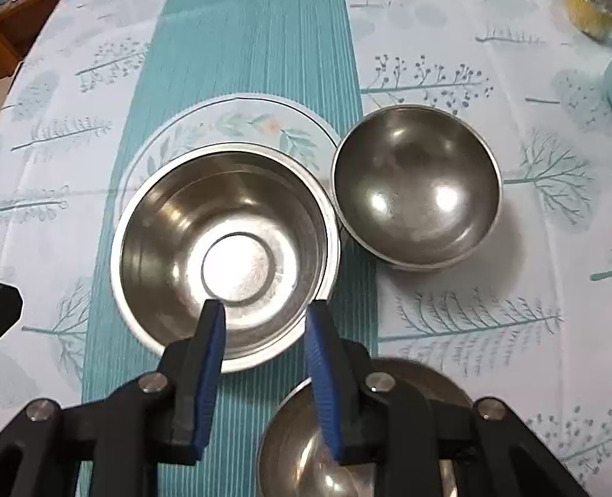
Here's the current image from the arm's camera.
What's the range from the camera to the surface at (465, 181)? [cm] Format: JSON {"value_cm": 23.0}
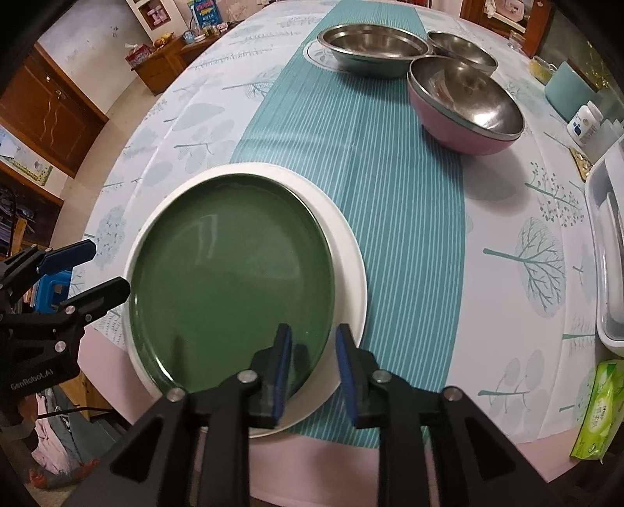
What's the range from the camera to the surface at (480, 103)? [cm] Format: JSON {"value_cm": 15.2}
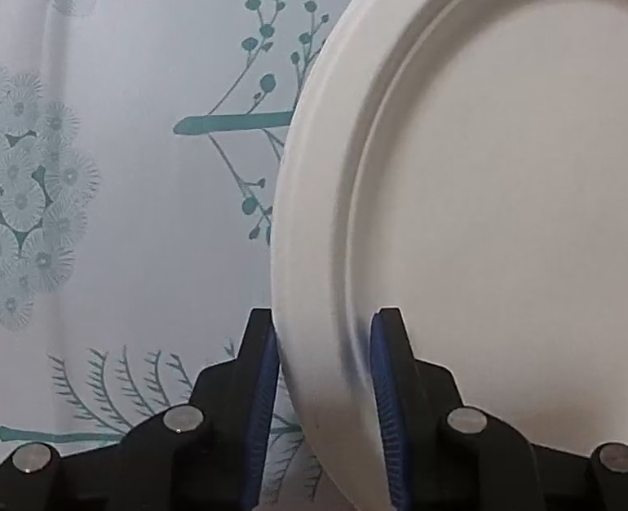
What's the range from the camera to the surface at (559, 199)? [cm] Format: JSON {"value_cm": 13.5}
